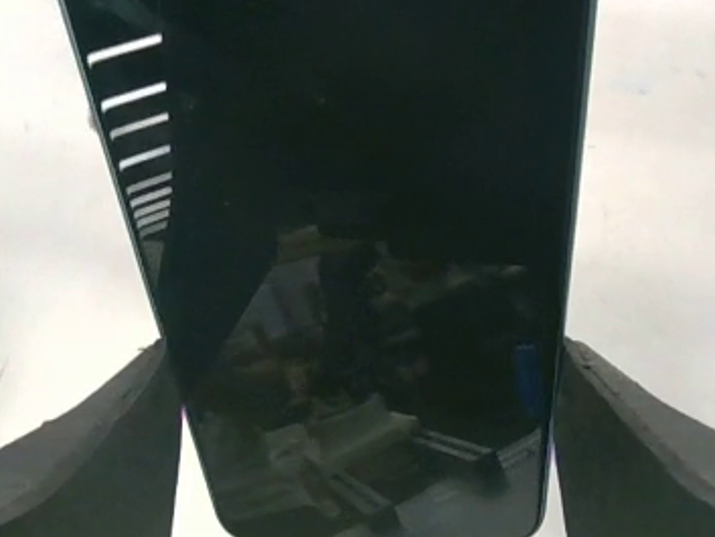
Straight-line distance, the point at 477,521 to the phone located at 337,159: 9 cm.
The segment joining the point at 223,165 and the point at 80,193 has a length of 47 cm.
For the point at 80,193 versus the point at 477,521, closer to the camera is the point at 477,521.
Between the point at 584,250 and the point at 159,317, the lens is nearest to the point at 159,317.
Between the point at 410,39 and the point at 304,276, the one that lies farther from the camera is the point at 304,276.
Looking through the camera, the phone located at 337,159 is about 12 cm away.
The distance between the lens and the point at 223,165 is 12 cm.
